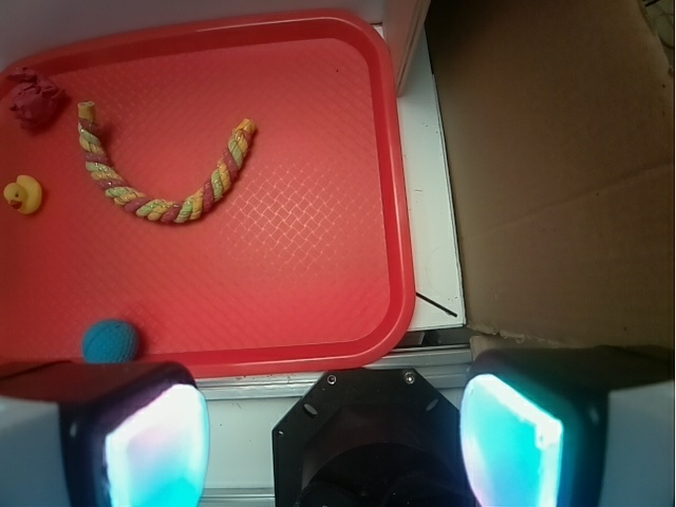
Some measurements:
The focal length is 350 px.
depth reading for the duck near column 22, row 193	29cm
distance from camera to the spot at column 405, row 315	28cm
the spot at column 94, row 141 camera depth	29cm
